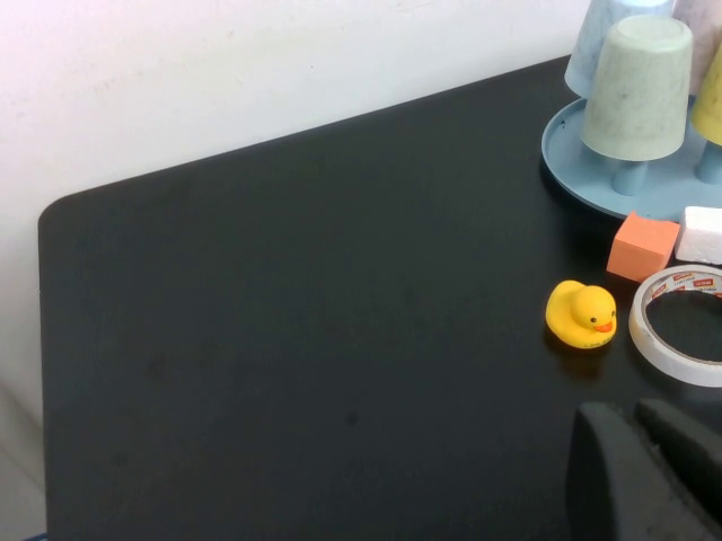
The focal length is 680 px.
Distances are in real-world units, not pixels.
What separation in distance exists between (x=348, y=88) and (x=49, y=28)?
261mm

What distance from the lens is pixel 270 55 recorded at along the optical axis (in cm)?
60.5

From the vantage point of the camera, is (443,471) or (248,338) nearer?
(443,471)

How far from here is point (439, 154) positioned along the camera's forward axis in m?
0.617

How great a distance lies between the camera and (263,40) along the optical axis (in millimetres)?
593

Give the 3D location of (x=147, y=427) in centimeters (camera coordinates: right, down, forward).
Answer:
(-13.9, 9.7, 44.2)

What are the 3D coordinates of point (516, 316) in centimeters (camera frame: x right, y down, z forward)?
(10.7, 2.8, 48.3)

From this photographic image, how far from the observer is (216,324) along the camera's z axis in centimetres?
49.7

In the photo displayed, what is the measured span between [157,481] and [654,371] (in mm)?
319

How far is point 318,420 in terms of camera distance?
43.6cm

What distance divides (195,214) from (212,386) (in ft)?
0.593

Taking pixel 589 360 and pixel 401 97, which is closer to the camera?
pixel 589 360

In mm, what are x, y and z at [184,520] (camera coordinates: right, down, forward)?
(-103, 140, 398)

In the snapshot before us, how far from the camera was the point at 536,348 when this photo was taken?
1.519 ft

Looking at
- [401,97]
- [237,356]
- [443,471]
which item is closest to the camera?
[443,471]

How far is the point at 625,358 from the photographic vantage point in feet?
1.487

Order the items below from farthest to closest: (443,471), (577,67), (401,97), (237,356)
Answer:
(401,97), (577,67), (237,356), (443,471)

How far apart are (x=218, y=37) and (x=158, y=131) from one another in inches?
3.87

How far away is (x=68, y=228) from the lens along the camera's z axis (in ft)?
1.907

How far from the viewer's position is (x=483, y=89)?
684 mm

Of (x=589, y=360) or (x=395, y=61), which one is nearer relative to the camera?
(x=589, y=360)

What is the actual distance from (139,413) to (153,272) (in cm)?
12.9

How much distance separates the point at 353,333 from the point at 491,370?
98 millimetres
